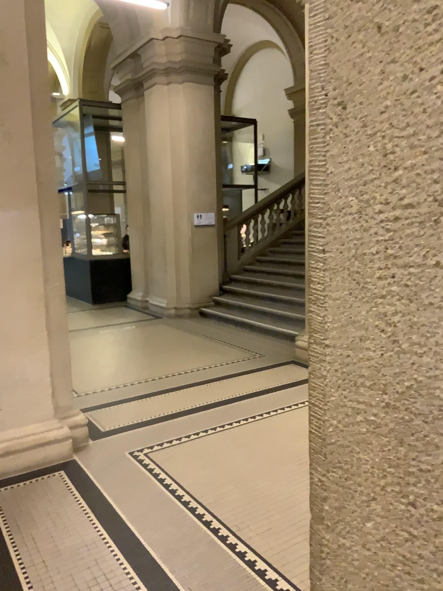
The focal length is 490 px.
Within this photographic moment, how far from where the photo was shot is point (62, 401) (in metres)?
3.63

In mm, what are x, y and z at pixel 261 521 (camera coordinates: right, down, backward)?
(218, 1259, -2674)

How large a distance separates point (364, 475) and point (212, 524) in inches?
101

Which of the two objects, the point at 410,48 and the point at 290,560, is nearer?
the point at 410,48

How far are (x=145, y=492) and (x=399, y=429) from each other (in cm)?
296

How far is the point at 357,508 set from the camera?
387mm

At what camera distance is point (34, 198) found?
3258mm

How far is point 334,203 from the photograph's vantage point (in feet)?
1.22

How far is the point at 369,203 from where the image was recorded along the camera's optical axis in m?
0.35

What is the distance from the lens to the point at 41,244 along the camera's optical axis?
336 centimetres

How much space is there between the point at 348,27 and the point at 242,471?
10.5 ft

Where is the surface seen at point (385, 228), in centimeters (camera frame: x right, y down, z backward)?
(11, -4, -34)

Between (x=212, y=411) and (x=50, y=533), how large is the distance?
73.3 inches

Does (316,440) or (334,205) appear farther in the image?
(316,440)

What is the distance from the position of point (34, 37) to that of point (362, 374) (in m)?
3.63

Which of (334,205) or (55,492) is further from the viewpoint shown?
(55,492)

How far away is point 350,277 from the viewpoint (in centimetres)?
37

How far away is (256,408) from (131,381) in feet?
4.57

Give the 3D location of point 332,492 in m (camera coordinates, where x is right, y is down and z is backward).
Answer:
(0.09, 0.17, -0.41)

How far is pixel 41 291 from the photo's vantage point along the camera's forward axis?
342cm

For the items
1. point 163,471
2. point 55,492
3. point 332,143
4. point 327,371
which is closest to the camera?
point 332,143

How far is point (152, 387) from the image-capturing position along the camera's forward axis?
4.81 meters

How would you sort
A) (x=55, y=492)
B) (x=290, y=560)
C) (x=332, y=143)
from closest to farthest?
(x=332, y=143)
(x=290, y=560)
(x=55, y=492)
